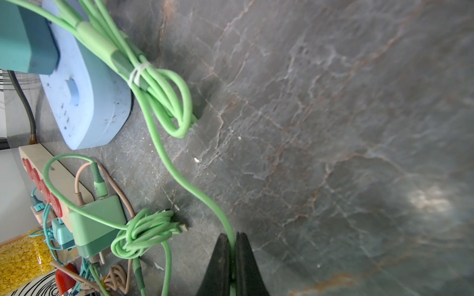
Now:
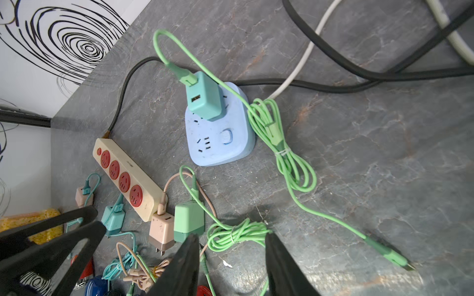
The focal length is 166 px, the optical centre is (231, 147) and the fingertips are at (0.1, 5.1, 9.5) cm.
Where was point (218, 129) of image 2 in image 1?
[63, 83]
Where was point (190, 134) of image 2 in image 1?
[52, 107]
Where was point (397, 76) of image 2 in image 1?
out of view
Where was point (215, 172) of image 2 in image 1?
[114, 151]
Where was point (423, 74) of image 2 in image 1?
out of view
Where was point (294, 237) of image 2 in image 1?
[210, 223]
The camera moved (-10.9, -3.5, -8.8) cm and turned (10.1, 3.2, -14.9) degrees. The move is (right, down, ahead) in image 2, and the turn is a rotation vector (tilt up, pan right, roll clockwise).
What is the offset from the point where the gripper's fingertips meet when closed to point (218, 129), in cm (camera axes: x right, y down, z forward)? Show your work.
Same point in image 1: (63, 83)
Lens distortion: small
Corrected for the turn = (63, 83) rotated by (-10.1, -3.2, 14.9) degrees = (75, 71)
Disparity in x = 75 - 218 = -143 px
Pixels from centre = 75 - 231 = -156 px
Depth = (focal length × move right - pixels from centre × move ahead) / disparity = (166 × (-10.9) - (-156) × (-8.8)) / (-143) = (-1809.4 - 1372.8) / (-143) = -3182.2 / (-143) = 22.3 cm
Right of the camera ≈ -1.8 cm
Down from the camera ≈ -2.2 cm
From the fingertips = (right, down, depth) - fingertips = (-1.8, -2.2, 22.3) - (0.1, 5.1, 9.5) = (-1.9, -7.3, 12.8) cm
Between the fingers? no
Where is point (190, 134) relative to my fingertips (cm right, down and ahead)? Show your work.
Same point in image 1: (52, 107)
Lens distortion: small
Corrected for the turn = (52, 107) rotated by (-10.1, -3.2, 14.9) degrees = (54, 89)
Disparity in x = 54 - 190 = -136 px
Pixels from centre = 54 - 231 = -177 px
Depth = (focal length × move right - pixels from centre × move ahead) / disparity = (166 × (-10.9) - (-177) × (-8.8)) / (-136) = (-1809.4 - 1557.6) / (-136) = -3367 / (-136) = 24.8 cm
Right of the camera = (x - centre x) × depth / focal length = (190 - 231) × 24.8 / 166 = -6.1 cm
Down from the camera = (y - centre y) × depth / focal length = (134 - 147) × 24.8 / 166 = -1.9 cm
From the fingertips = (right, down, depth) - fingertips = (-6.1, -1.9, 24.8) - (0.1, 5.1, 9.5) = (-6.2, -7.0, 15.3) cm
Between the fingers? no
